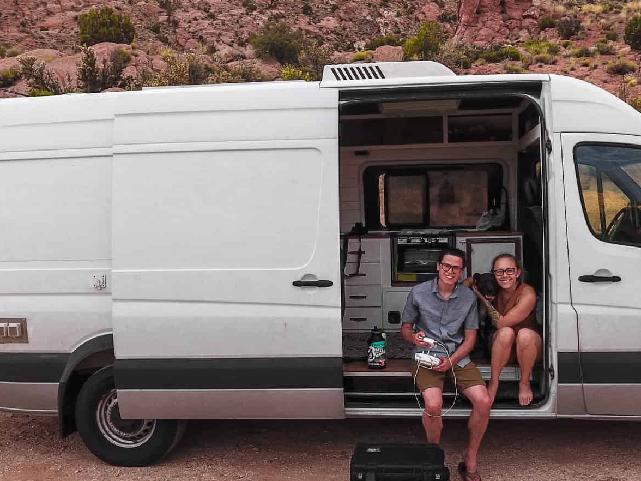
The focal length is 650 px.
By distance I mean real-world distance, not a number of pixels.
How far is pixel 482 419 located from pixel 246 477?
1.65 meters

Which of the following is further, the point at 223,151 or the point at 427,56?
the point at 427,56

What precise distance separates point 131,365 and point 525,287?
8.87ft

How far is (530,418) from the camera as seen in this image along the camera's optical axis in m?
4.12

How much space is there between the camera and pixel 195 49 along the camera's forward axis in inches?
1505

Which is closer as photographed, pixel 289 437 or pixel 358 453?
pixel 358 453

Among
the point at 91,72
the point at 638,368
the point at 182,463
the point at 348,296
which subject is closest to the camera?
the point at 638,368

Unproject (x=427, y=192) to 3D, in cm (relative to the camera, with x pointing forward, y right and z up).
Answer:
(612, 102, 45)

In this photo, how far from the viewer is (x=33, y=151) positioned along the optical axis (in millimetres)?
4565

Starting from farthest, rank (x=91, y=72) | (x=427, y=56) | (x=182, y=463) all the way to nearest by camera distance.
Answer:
(x=427, y=56) > (x=91, y=72) > (x=182, y=463)

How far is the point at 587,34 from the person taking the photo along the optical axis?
34.9 meters

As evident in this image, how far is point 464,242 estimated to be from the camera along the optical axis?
537 cm

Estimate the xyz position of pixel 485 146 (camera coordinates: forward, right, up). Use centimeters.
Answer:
(595, 153, 87)

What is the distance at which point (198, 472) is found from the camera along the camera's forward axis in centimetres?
450

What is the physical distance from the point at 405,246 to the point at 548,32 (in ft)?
118

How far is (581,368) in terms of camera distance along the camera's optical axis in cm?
400

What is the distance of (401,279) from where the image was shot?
568 cm

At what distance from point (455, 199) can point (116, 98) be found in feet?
10.2

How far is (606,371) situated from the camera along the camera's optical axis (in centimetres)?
397

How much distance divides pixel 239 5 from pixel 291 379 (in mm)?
47509

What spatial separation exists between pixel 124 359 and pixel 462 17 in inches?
1630

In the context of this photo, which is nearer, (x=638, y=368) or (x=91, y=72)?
(x=638, y=368)

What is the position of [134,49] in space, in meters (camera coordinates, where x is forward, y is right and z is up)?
(33.21, -9.02, 9.31)
